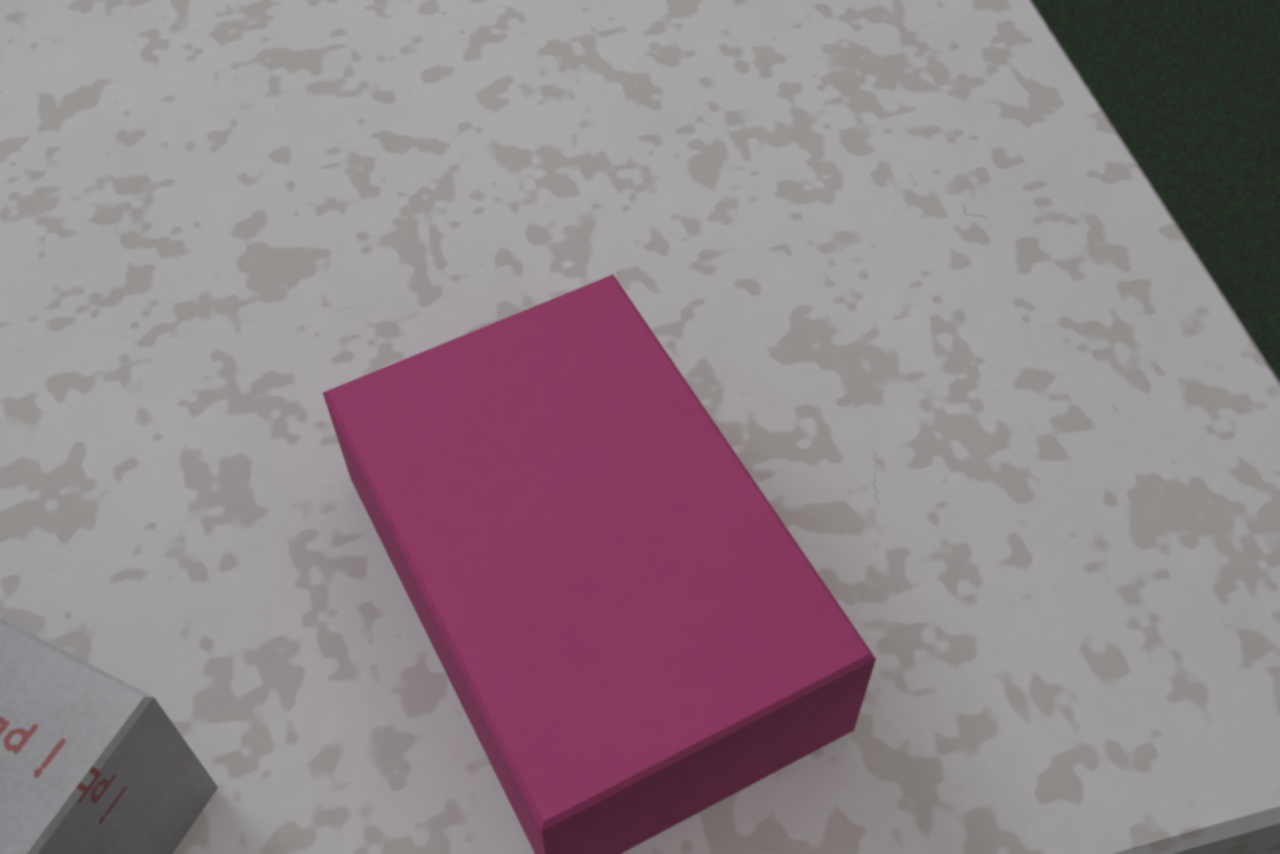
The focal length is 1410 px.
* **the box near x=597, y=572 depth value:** 8.2 in
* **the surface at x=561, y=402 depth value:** 8.9 in
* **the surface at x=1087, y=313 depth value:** 10.7 in
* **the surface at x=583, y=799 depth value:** 7.5 in
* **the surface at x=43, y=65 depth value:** 12.4 in
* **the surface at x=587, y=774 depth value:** 7.5 in
